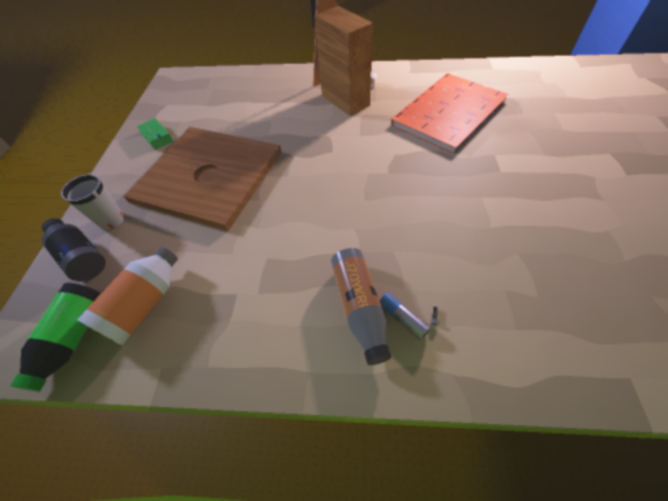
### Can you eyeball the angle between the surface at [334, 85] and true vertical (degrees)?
0°

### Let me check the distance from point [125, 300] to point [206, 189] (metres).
0.233 m

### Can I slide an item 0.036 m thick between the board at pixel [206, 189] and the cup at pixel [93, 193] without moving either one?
Nope

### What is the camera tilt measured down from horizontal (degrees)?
55°

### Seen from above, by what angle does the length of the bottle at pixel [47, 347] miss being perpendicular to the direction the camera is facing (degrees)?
83°

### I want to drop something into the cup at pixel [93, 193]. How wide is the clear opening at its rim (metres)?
0.053 m

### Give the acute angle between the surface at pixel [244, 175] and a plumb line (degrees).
90°

